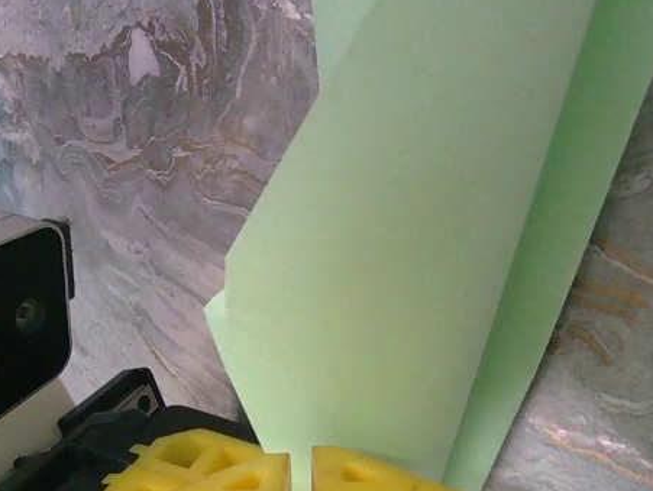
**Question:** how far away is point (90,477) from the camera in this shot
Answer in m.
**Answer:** Around 0.133 m

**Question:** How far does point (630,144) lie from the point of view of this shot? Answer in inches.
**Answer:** Around 3.4 in

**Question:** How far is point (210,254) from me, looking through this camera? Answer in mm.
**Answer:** Around 179 mm

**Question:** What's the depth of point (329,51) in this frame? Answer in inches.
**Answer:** Around 5.0 in

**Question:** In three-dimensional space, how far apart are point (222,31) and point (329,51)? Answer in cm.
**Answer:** Around 4.4 cm

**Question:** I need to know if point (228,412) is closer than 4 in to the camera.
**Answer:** No

